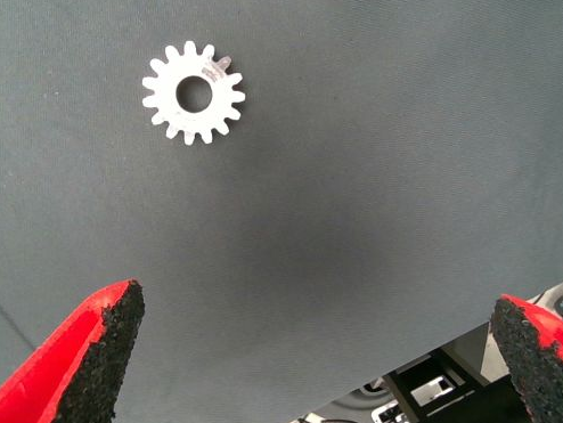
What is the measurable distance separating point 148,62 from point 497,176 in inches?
7.29

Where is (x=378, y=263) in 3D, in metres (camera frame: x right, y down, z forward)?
(0.052, 0.028, 0.239)

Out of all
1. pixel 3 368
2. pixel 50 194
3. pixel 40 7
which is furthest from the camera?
pixel 3 368

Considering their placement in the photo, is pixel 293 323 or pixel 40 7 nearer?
pixel 40 7

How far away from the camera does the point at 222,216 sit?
8.63 inches

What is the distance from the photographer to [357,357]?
0.254 meters

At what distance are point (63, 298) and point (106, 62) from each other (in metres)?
0.116

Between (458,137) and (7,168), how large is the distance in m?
0.218

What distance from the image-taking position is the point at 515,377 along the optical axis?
92 millimetres

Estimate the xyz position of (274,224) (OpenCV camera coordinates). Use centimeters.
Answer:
(-0.4, 0.6, 22.4)

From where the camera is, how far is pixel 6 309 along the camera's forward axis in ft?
0.709

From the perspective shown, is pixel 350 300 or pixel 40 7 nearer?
pixel 40 7

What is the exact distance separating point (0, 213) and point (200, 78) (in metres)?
0.113

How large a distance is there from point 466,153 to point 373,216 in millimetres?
58

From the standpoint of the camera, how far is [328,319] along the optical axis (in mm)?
244

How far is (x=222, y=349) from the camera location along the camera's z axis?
0.240 metres

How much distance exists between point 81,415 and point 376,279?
0.622ft

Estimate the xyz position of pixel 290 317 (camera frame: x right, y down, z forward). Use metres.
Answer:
(0.004, 0.057, 0.240)

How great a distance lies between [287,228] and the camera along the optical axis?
226 mm

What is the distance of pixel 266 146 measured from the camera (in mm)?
212

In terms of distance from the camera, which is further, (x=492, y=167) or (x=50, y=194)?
(x=492, y=167)

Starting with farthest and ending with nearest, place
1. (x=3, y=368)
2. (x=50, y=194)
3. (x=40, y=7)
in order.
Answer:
(x=3, y=368) → (x=50, y=194) → (x=40, y=7)

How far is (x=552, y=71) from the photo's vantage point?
223 mm
